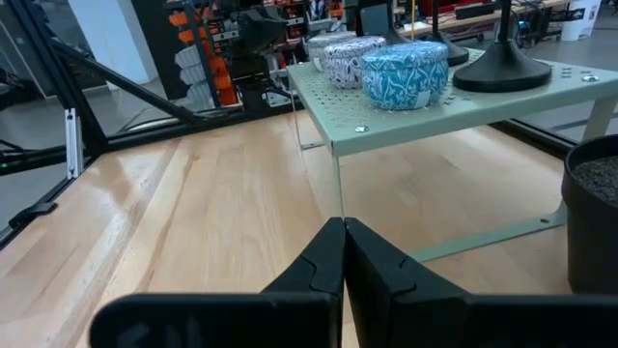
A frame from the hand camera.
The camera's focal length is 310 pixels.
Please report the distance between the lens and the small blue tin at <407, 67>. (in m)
That's 0.205 meters.

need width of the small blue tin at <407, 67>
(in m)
I'd estimate 0.058 meters.

